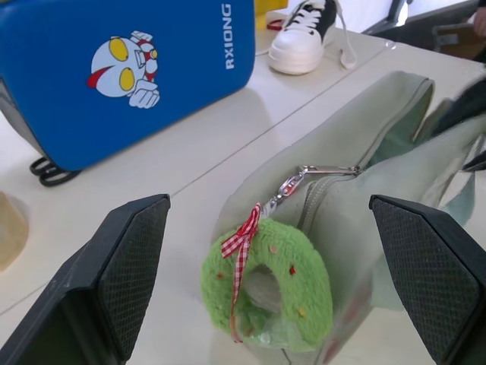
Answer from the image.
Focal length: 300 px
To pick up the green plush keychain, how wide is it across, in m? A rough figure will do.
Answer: 0.06 m.
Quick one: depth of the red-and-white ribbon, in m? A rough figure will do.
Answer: 0.14 m.
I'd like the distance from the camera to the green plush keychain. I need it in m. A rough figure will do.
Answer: 0.13 m.
